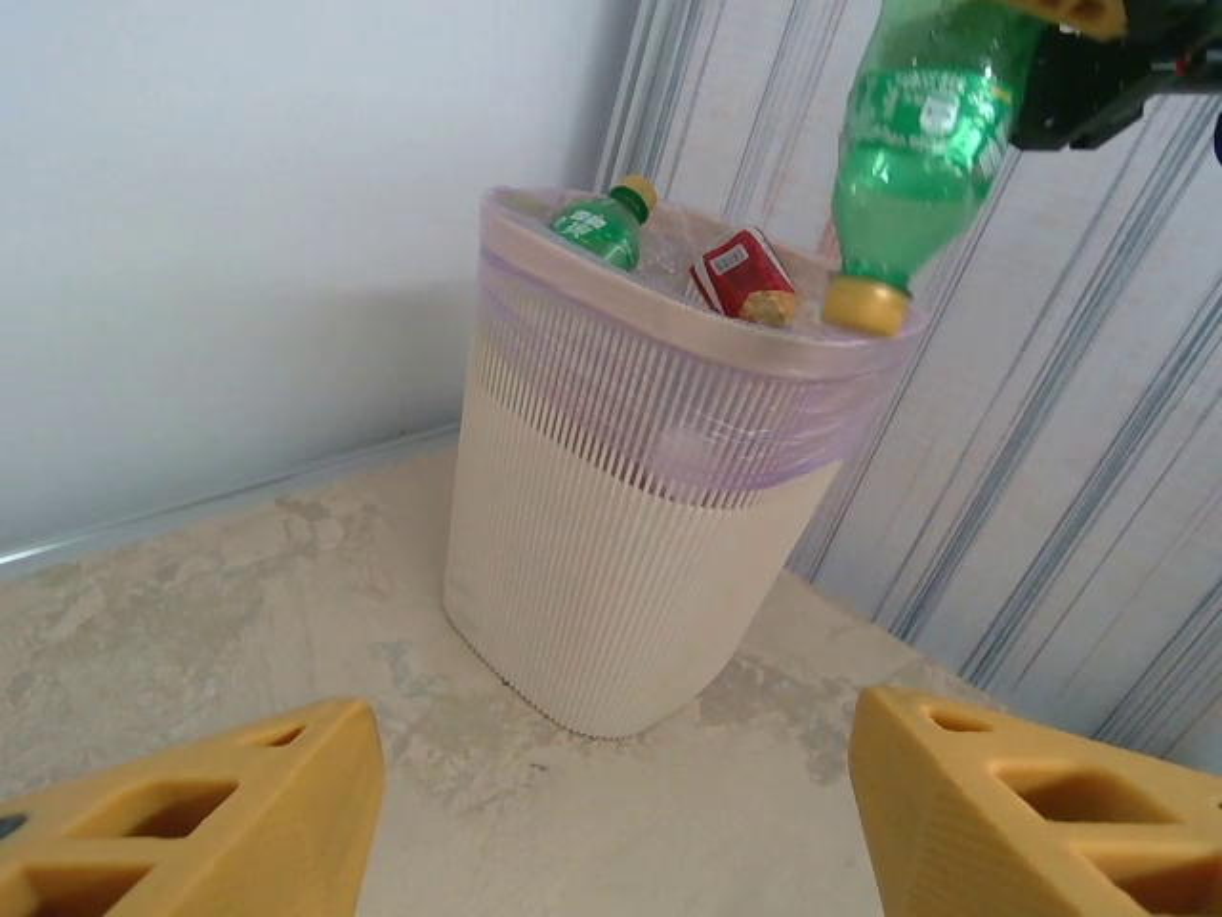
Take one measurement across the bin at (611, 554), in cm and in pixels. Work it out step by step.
Real span ≈ 36.6 cm
Edge pixels: (483, 657), (725, 228)
Span in the image = √((725 − 483)² + (657 − 228)²) = 493 px
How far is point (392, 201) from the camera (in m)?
0.694
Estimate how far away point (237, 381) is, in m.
0.661
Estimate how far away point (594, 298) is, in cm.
36.5
